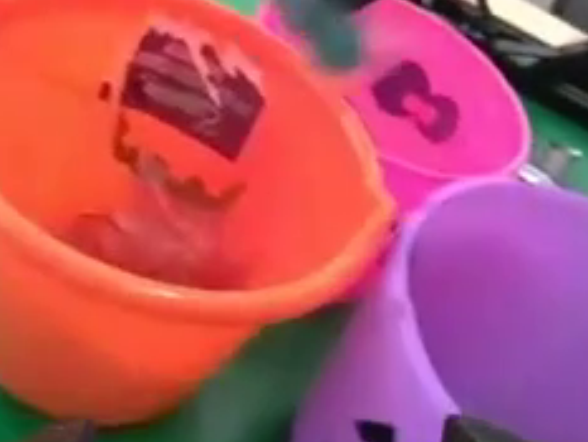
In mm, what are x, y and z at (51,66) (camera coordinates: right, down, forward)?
(-100, -63, 335)

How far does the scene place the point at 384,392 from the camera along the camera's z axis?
0.27m

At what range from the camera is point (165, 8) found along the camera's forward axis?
13.57 inches

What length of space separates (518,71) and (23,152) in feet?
1.57

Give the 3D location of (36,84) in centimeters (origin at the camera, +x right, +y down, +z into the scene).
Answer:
(-10.6, -5.5, 33.2)

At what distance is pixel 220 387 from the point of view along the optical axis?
385 mm

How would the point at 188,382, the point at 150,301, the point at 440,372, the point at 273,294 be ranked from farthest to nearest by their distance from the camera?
the point at 440,372 → the point at 188,382 → the point at 273,294 → the point at 150,301

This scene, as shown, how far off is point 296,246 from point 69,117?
0.12 metres

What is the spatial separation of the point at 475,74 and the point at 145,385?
0.26m

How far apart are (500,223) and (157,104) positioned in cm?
15.7

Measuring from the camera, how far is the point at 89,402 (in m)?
0.31

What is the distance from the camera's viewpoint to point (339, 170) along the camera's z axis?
0.33 metres

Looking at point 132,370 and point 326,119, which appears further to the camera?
point 326,119

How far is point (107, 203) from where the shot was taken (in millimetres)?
386

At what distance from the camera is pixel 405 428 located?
0.27 metres

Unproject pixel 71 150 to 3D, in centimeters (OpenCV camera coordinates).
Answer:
(-10.1, -3.2, 36.6)

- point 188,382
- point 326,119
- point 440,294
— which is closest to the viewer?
point 188,382

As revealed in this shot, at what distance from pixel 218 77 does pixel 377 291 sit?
129 millimetres

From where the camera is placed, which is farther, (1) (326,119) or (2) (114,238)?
(2) (114,238)

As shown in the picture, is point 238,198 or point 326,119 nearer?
point 326,119

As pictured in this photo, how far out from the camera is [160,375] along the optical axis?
0.29 m

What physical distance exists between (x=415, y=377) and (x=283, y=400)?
15.0cm

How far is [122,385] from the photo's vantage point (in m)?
0.29
